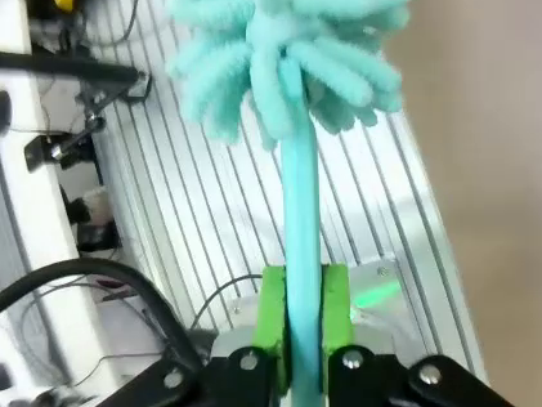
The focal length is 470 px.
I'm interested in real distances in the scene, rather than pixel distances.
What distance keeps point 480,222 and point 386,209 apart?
0.576 feet

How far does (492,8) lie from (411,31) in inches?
2.57

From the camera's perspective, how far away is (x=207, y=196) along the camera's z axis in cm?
60.9

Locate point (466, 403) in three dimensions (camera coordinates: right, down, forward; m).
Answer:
(0.038, 0.041, 0.081)

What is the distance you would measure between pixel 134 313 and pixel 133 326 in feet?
0.068

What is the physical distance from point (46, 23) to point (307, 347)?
77.3 centimetres

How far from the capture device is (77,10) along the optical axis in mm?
696

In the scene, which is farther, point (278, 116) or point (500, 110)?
point (500, 110)

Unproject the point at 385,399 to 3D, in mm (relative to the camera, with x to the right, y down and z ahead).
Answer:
(23, 41, 89)

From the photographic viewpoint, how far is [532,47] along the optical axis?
0.281 m

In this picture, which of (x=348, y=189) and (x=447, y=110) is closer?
(x=447, y=110)

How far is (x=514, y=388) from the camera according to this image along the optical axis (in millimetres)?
317

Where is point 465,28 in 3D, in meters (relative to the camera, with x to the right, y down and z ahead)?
(0.142, -0.127, 0.303)

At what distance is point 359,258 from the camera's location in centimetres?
51.4

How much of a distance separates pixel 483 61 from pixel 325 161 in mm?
244

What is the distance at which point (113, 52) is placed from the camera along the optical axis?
26.39 inches

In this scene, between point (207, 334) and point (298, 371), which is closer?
point (298, 371)

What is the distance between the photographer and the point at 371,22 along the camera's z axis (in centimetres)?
11.3

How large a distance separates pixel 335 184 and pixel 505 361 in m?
0.270

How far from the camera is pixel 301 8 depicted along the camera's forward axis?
0.105m

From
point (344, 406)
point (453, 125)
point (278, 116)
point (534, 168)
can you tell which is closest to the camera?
point (344, 406)

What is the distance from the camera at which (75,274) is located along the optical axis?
2.047 feet

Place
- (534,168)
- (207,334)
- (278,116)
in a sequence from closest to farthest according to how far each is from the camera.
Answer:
(278,116), (534,168), (207,334)
